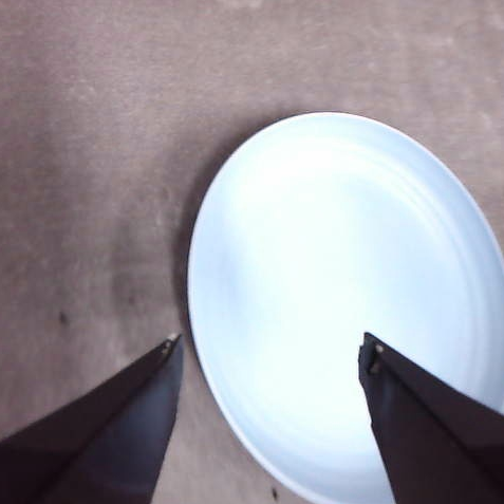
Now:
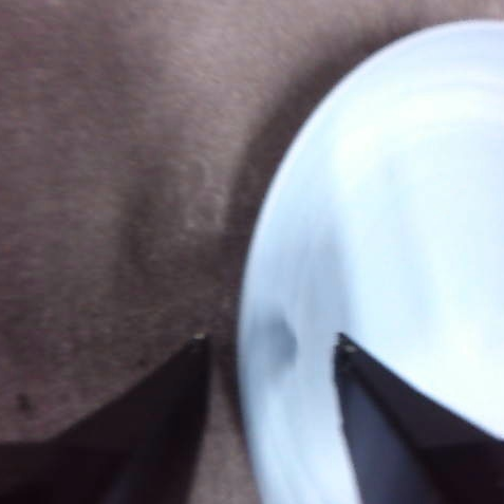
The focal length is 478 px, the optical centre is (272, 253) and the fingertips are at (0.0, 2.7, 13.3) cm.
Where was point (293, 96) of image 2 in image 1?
[220, 152]
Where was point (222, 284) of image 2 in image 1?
[179, 257]
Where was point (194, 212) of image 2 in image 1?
[162, 215]
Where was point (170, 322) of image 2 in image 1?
[148, 276]
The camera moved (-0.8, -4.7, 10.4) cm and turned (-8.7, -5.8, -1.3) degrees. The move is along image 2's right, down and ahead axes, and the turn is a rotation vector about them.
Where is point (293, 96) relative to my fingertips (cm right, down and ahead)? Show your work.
Match in image 1: (220, 152)
Lens distortion: small
Without the rotation = (220, 152) rotated by (8.7, 5.8, 1.3) degrees = (271, 73)
Disparity in y = 73 − 96 = -23 px
Pixels from centre = 73 − 253 = -180 px
Depth = (focal length × move down − pixels from centre × move ahead) / disparity = (478 × (-4.7) − (-180) × 10.4) / (-23) = (-2246.6 − (-1872)) / (-23) = -374.6 / (-23) = 16.3 cm
Right of the camera = (x − centre x) × depth / focal length = (293 − 272) × 16.3 / 478 = 0.7 cm
Down from the camera = (y − centre y) × depth / focal length = (96 − 253) × 16.3 / 478 = -5.4 cm
Offset = (right, down, depth) − fingertips = (0.7, -5.4, 16.3) − (0.0, 2.7, 13.3) = (0.7, -8.1, 3.0) cm
Would the fingertips close on that exact spot? no
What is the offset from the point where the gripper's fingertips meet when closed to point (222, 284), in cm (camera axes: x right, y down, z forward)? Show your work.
Match in image 1: (179, 257)
Lens distortion: small
Without the rotation = (179, 257) rotated by (8.7, 5.8, 1.3) degrees = (229, 183)
Disparity in y = 183 − 284 = -101 px
Pixels from centre = 183 − 253 = -70 px
Depth = (focal length × move down − pixels from centre × move ahead) / disparity = (478 × (-4.7) − (-70) × 10.4) / (-101) = (-2246.6 − (-728)) / (-101) = -1518.6 / (-101) = 15.0 cm
Right of the camera = (x − centre x) × depth / focal length = (222 − 272) × 15.0 / 478 = -1.6 cm
Down from the camera = (y − centre y) × depth / focal length = (284 − 253) × 15.0 / 478 = 1.0 cm
Offset = (right, down, depth) − fingertips = (-1.6, 1.0, 15.0) − (0.0, 2.7, 13.3) = (-1.6, -1.7, 1.7) cm
Would the fingertips close on that exact spot? no
